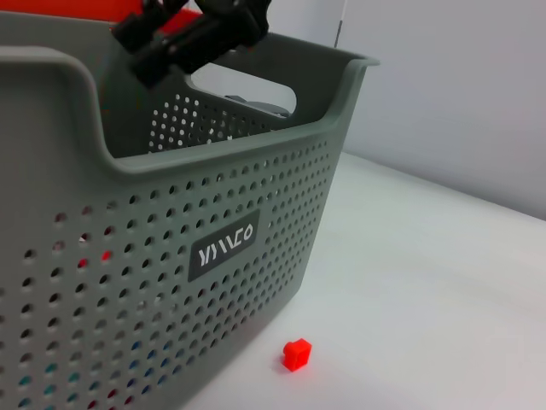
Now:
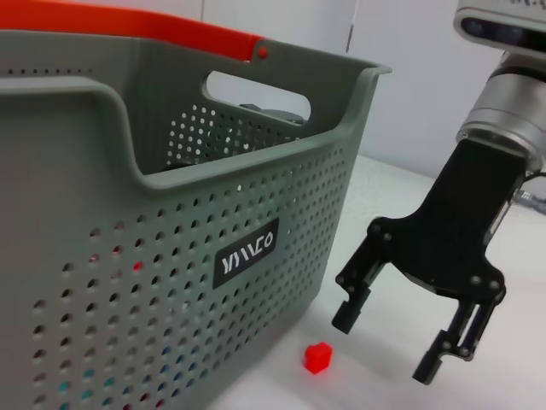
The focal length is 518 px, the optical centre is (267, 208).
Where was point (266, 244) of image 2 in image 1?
[246, 237]
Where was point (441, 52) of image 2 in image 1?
[429, 51]
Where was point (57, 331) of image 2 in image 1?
[18, 322]
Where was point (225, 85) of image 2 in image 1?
[210, 76]
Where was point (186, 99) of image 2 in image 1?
[169, 88]
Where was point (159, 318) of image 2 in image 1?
[130, 311]
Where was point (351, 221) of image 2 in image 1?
[334, 218]
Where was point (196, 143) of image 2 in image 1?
[179, 134]
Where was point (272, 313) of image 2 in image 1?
[251, 308]
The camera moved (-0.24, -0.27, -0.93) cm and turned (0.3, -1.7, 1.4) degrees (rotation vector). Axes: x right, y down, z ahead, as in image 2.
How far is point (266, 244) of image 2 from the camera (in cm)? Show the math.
Same point in image 1: (246, 237)
Lens distortion: small
With the camera's turn undone = (246, 237) rotated by (-0.3, 1.7, -1.4) degrees = (262, 240)
Disparity in x = 262 − 266 = -4 px, too small to triangulate
Depth ≈ 28.8 cm
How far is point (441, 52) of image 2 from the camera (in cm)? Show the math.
Same point in image 1: (429, 51)
Lens distortion: small
With the camera's turn undone = (429, 51) rotated by (-0.3, 1.7, -1.4) degrees = (442, 48)
Disparity in y = 48 − 52 = -4 px, too small to triangulate
Depth ≈ 82.2 cm
